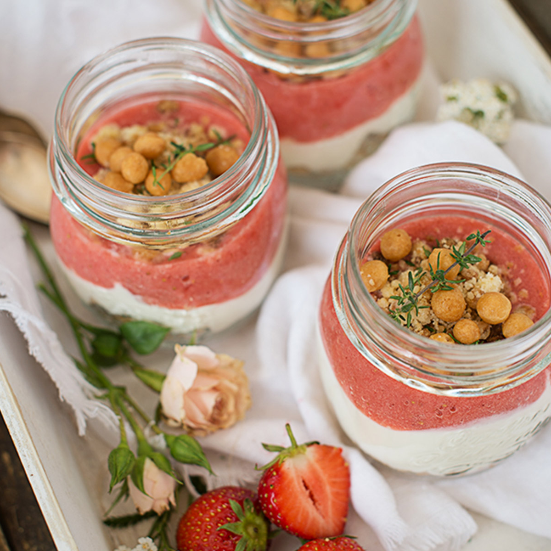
In this picture, how far from the camera is the white cream layer near <442, 441> in inches?

11.8

Who is nearer to the camera, the spoon bowl or the dessert in jar near <448, 319>?

dessert in jar

how far apart the dessert in jar near <448, 319> and the white cream layer near <442, 441>
Report lengths in inches.

1.5

